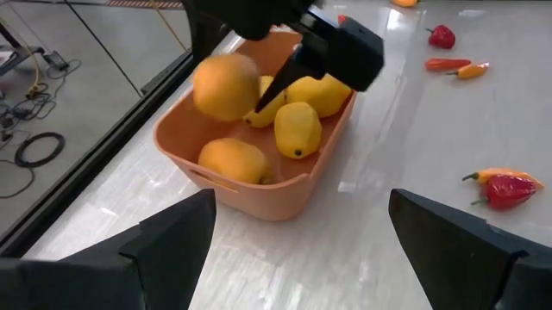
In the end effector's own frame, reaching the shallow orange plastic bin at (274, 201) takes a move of 13 mm to the left, 49 mm down and 92 mm forward.
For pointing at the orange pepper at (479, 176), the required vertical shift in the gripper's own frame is down.
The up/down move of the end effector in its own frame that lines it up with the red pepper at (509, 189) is 48 mm down.
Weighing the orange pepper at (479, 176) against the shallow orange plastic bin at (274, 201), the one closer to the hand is the shallow orange plastic bin.
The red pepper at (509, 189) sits 218 mm from the gripper's fingertips.
